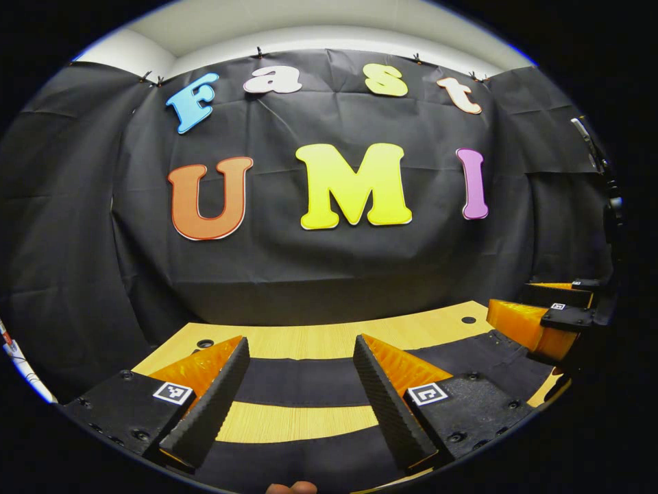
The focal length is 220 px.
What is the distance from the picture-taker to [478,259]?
2.222 feet

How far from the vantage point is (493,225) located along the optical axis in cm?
67.4

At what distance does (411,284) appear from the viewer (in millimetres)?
648

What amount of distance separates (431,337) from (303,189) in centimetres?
58.9

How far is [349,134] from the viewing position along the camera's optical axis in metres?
0.587

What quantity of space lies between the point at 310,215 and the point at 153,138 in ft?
2.199

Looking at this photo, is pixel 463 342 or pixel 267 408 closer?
pixel 267 408

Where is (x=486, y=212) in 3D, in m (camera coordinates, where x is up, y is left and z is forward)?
(0.147, -0.586, 0.650)

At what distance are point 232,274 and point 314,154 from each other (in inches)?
17.62

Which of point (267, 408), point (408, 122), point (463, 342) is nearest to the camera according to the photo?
point (267, 408)

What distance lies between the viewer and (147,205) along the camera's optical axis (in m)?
0.494

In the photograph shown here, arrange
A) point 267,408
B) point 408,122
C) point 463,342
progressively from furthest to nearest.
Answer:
point 408,122
point 463,342
point 267,408

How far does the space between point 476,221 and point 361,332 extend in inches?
22.95

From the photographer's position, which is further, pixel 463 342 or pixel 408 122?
pixel 408 122

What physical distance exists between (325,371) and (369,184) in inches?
21.59

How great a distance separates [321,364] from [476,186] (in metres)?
0.800

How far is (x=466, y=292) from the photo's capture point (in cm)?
69.0

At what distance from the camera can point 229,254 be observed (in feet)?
1.800

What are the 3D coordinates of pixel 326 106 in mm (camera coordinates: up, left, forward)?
(513, -6, 573)

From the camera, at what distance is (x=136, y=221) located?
477 mm

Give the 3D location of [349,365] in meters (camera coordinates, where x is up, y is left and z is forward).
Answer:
(-0.289, -0.052, 0.411)

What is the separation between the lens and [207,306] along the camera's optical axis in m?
0.558
